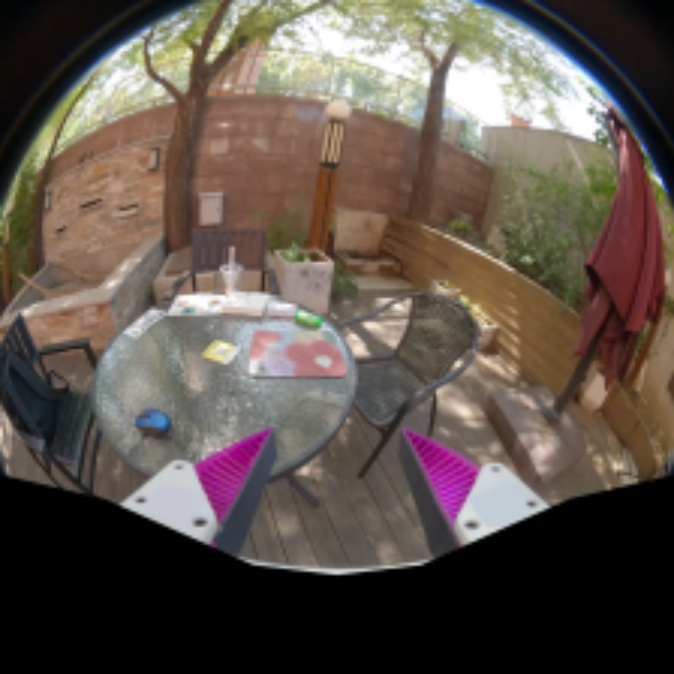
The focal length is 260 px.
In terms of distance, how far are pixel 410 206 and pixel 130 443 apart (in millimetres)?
3927

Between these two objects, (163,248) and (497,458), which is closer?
(497,458)

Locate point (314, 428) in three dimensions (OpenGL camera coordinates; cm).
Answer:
(-4.9, -19.6, -53.5)

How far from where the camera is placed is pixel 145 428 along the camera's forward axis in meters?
0.41

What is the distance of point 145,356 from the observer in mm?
606

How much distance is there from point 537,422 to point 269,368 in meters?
1.80

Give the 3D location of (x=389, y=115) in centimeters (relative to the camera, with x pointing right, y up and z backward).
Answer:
(80.4, 339.3, -289.5)

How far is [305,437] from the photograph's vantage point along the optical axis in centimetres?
51.2

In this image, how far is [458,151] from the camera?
3533mm

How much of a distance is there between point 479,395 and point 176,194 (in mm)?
3850

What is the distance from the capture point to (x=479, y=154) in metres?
3.77

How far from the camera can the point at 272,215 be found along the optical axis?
333.9cm

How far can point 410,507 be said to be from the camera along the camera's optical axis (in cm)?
104.0

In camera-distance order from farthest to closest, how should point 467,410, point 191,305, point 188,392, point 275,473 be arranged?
point 467,410 → point 191,305 → point 188,392 → point 275,473

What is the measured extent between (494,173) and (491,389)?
16.045 feet

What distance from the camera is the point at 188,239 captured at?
2.93m

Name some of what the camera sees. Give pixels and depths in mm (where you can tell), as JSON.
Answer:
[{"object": "reddish flat mat", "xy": [296, 353], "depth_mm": 738}, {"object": "round glass table", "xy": [182, 386]}, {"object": "brick wall", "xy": [257, 166], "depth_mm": 2879}, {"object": "wooden fence", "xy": [497, 302], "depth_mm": 2264}, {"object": "folded red umbrella", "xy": [627, 257]}]

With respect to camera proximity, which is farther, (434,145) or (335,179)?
(434,145)
